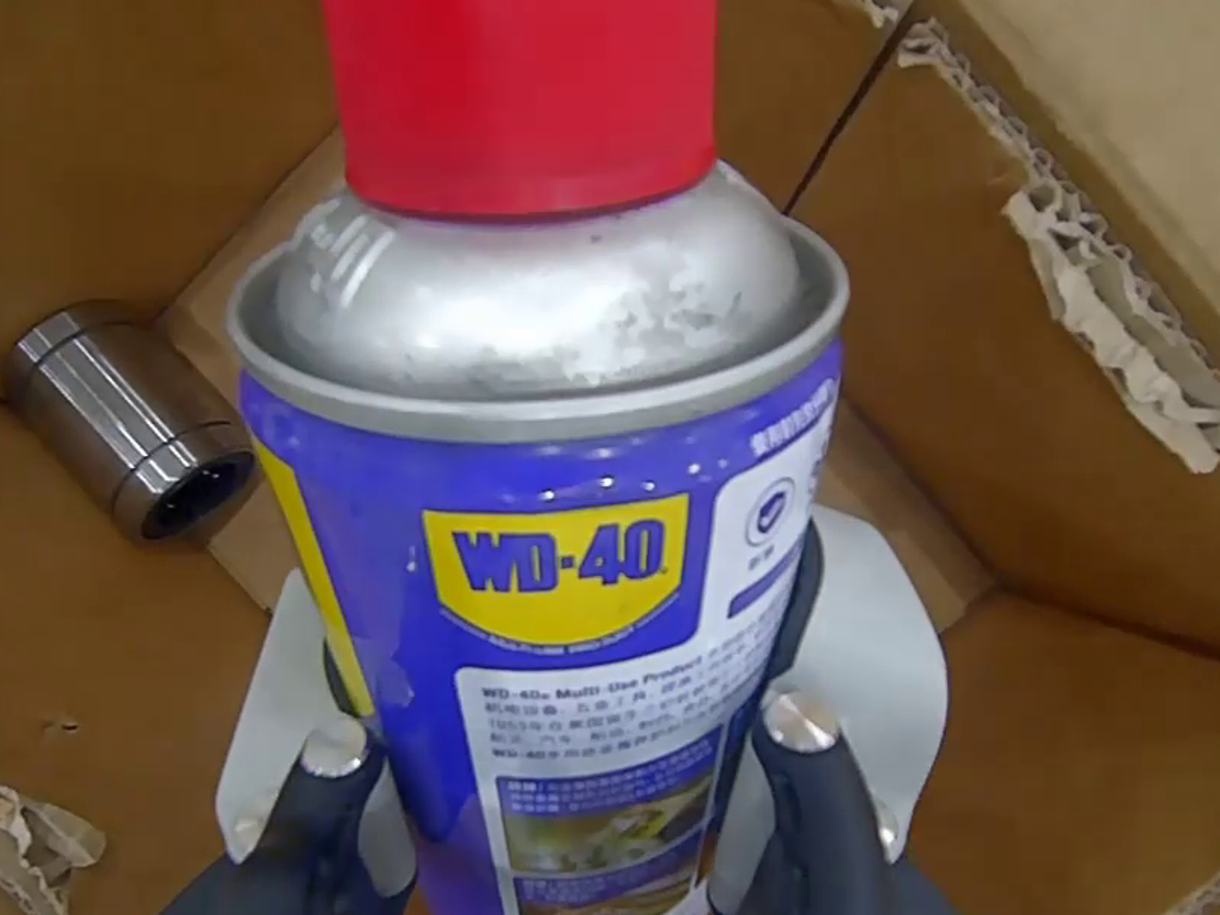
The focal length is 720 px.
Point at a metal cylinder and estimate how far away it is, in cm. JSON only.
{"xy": [124, 423], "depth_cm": 23.0}
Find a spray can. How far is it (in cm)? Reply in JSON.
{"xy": [548, 523], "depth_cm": 6.0}
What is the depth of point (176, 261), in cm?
25.5
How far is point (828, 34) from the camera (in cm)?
10.9
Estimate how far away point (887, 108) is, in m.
0.11
